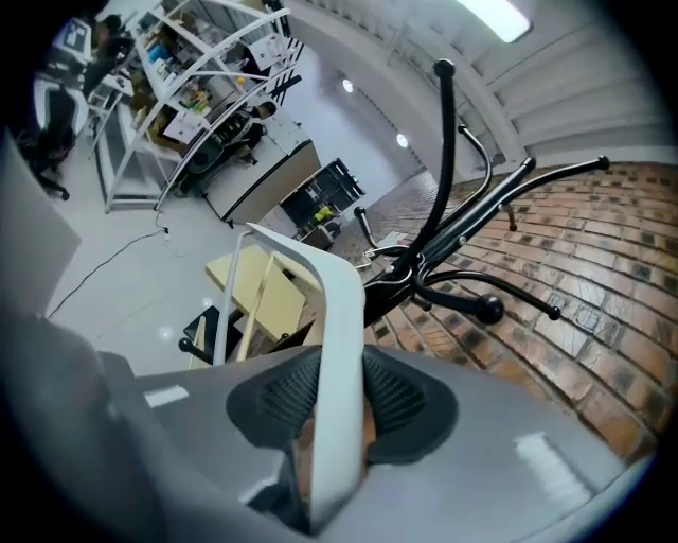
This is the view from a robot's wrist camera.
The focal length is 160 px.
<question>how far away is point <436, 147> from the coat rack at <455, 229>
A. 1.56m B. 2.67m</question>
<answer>A. 1.56m</answer>
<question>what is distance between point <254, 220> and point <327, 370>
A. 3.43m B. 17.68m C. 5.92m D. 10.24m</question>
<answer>A. 3.43m</answer>
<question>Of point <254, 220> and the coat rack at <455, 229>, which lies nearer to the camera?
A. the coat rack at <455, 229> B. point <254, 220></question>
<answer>A. the coat rack at <455, 229></answer>
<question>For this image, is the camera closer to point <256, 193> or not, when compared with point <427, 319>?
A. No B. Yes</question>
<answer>A. No</answer>
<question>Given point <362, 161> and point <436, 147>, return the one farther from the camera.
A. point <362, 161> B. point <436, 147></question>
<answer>A. point <362, 161></answer>
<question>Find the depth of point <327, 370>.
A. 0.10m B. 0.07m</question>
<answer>A. 0.10m</answer>
